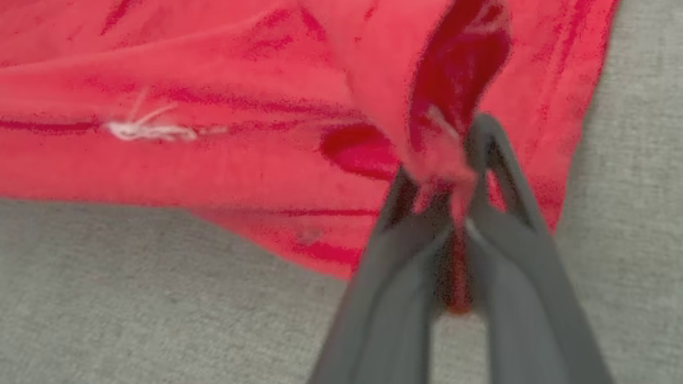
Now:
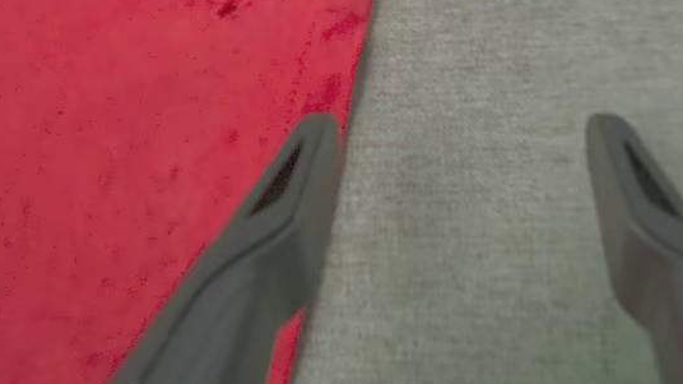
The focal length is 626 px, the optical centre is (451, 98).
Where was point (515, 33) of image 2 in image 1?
out of view
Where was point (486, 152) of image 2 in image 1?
out of view
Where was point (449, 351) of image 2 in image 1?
out of view
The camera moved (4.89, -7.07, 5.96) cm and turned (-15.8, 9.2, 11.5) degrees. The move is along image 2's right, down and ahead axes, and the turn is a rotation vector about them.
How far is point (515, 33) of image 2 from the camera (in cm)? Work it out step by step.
In image 1: out of view, so can't triangulate
Estimated depth ≈ 14.5 cm
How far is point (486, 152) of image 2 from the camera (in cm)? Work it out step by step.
In image 1: out of view, so can't triangulate
Estimated depth ≈ 13.7 cm
